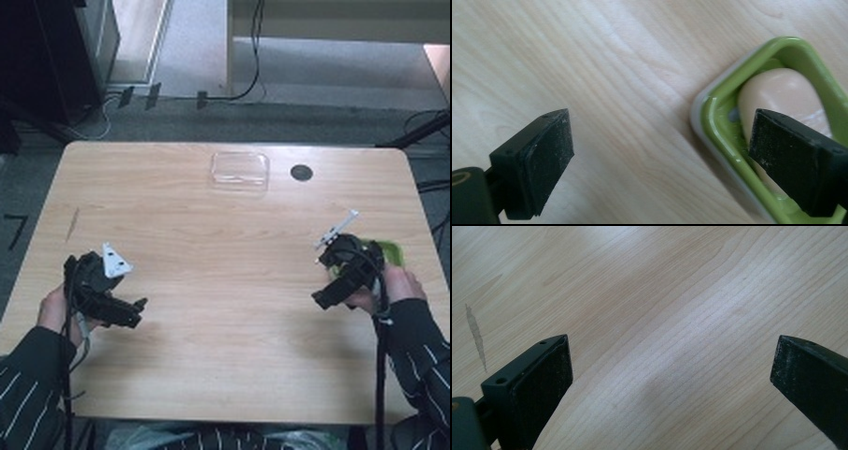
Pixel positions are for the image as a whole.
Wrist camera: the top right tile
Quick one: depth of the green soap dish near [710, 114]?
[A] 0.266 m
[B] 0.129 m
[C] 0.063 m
B
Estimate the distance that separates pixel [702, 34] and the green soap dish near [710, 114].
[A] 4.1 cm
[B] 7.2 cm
B
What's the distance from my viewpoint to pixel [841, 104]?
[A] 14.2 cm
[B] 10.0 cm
A
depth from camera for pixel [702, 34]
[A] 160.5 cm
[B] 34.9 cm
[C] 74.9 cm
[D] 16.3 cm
D
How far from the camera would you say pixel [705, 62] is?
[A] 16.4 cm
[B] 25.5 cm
A
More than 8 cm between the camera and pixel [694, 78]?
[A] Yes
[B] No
A
